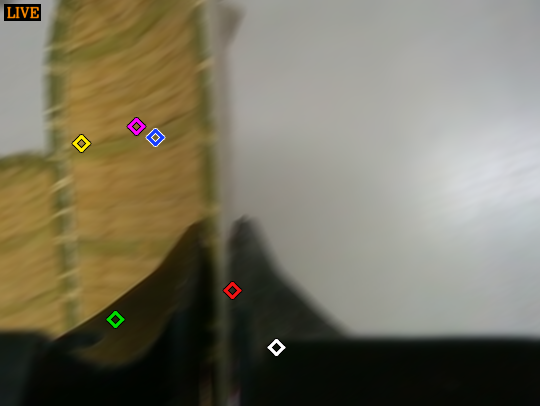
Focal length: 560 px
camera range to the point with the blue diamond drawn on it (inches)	8
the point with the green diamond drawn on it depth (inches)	3
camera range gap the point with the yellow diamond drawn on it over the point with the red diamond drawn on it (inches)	5
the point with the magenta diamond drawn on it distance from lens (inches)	8
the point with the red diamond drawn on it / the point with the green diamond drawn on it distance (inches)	1
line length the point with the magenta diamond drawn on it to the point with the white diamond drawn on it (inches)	7
